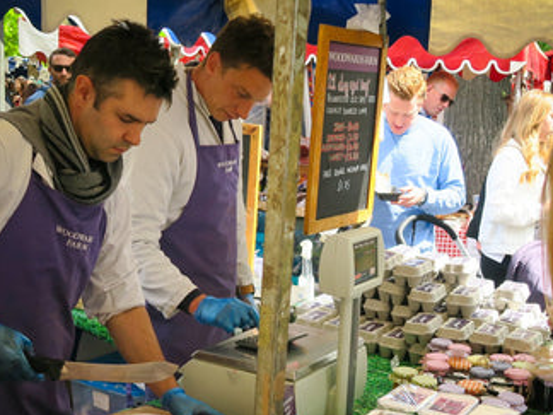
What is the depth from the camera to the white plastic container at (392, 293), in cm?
392.8
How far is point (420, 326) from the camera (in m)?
3.697
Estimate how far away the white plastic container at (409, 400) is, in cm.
282.0
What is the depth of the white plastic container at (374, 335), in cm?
380.5
